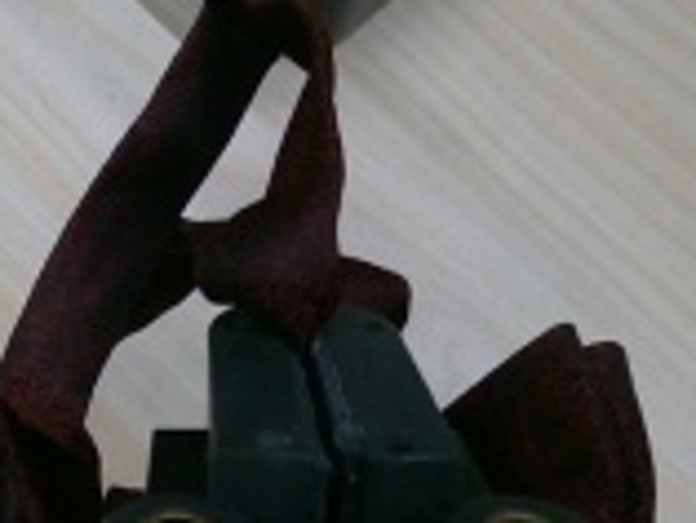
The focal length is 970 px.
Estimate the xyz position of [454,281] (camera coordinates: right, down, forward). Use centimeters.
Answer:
(2.5, 0.5, 24.5)

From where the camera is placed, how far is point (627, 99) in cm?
27.5

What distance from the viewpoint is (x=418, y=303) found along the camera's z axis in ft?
0.790

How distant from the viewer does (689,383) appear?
25.0cm

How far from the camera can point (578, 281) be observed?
0.829 ft

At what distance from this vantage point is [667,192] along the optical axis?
0.267 metres

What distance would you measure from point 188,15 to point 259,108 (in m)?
0.033

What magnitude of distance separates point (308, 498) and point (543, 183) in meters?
0.193

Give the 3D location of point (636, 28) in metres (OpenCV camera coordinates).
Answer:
(0.078, -0.064, 0.283)

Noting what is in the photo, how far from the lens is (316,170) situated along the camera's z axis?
10.9 cm

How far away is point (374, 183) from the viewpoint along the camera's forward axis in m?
0.250

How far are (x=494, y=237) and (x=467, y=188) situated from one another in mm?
14

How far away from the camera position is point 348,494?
0.079 m

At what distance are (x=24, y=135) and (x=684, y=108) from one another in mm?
176

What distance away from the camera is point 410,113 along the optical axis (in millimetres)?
259

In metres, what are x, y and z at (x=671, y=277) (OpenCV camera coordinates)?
(0.081, 0.004, 0.259)

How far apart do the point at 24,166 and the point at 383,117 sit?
9.3cm
